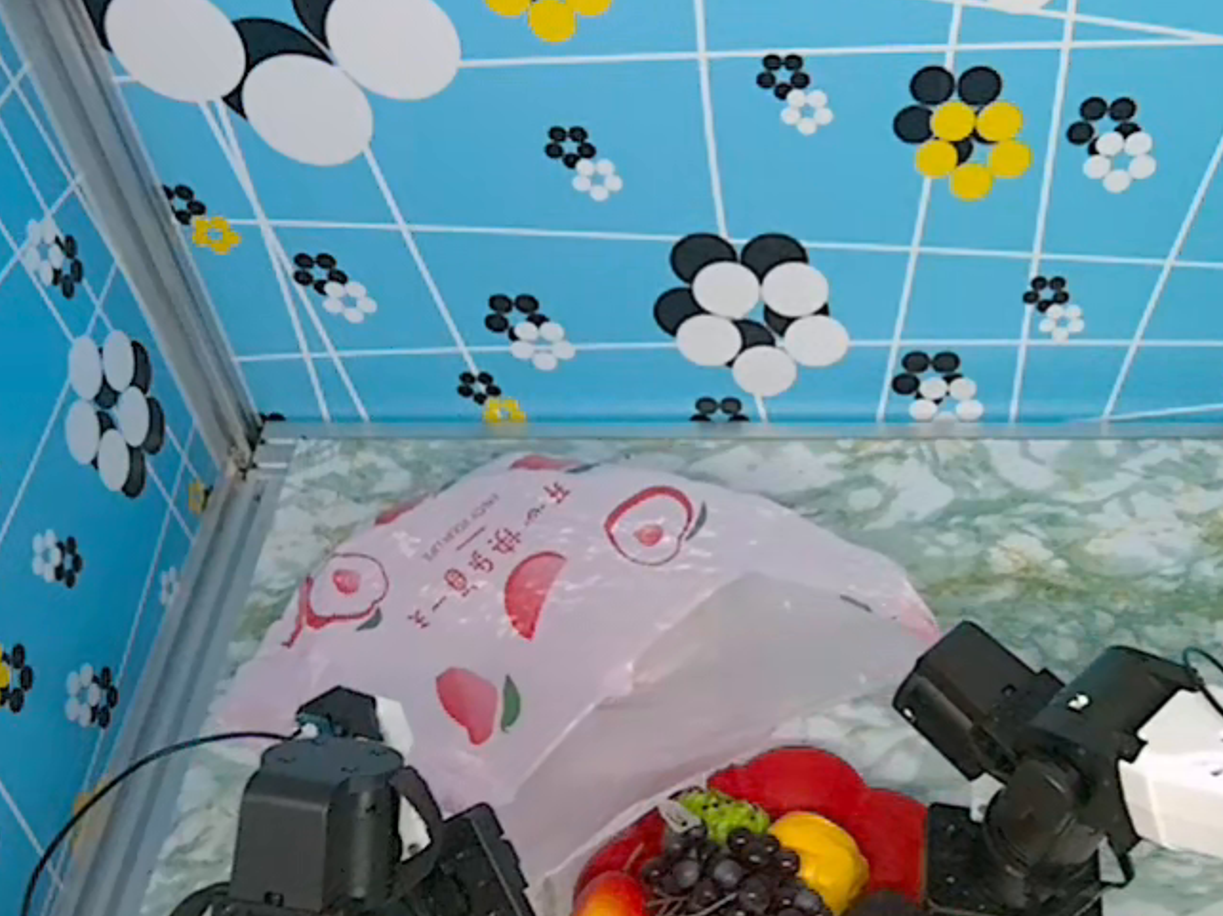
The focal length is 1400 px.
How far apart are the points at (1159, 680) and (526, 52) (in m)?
0.662
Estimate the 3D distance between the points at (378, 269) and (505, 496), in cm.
30.9
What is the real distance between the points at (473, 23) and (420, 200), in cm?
15.9
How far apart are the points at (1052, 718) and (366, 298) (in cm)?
77.0
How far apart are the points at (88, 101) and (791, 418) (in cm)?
60.1
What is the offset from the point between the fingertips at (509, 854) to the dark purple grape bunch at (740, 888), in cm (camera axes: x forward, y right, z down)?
8.1, 12.2, 3.8
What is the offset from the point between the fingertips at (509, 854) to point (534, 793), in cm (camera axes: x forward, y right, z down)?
10.4, -0.8, -1.6
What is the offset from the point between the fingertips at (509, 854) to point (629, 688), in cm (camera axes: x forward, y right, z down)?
12.6, 4.9, -7.9
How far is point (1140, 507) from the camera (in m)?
1.179
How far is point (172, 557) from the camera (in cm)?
118.4
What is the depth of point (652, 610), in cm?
92.8
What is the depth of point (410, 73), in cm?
101.5
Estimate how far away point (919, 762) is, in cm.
102.0
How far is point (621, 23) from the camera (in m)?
0.988
